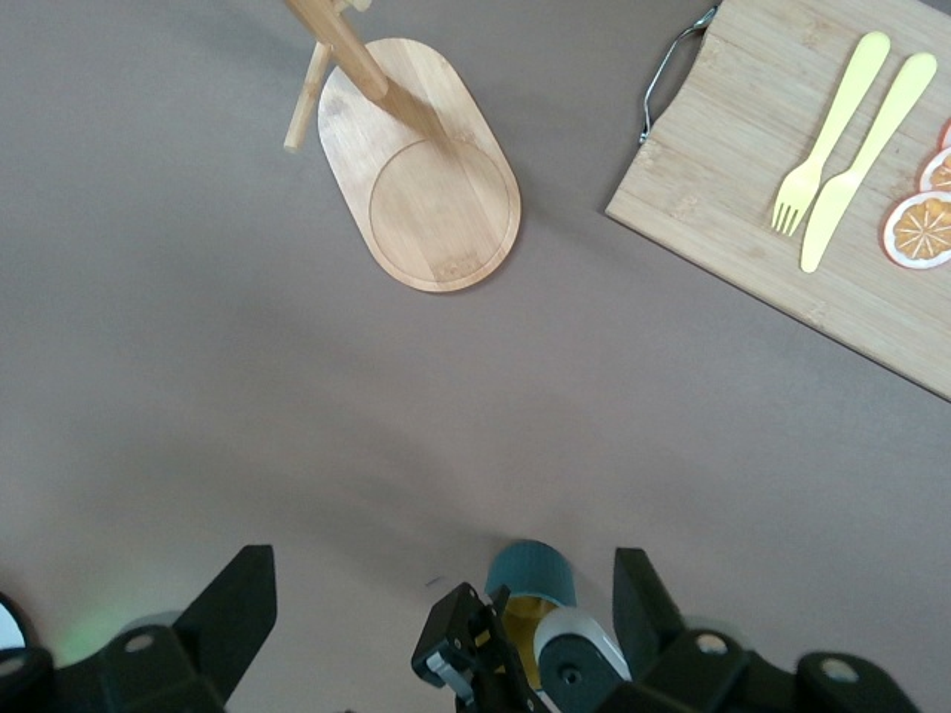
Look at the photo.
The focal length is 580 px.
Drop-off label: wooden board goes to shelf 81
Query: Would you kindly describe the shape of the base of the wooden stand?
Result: It is a long oval with rounded ends.
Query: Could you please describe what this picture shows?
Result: A grey surface holds a wooden stand and a wooden board with a yellow fork, a yellow knife and citrus slices on it, with black gripper parts and a teal-topped object along the bottom edge.
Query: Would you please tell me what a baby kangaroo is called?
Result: A baby kangaroo is called a joey.
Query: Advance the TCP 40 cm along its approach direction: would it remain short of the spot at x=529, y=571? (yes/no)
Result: no
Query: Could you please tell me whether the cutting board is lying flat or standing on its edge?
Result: Lying flat
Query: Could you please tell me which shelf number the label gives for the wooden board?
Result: Shelf 81
